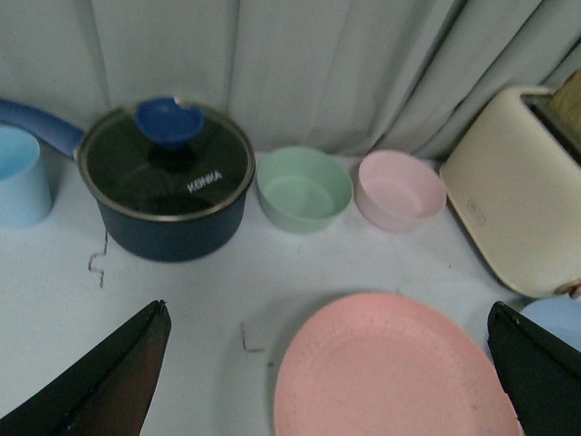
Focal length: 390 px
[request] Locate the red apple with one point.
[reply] I don't see a red apple.
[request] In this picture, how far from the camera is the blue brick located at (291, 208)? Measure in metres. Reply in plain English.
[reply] I don't see the blue brick anywhere in the frame.
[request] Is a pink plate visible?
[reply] Yes
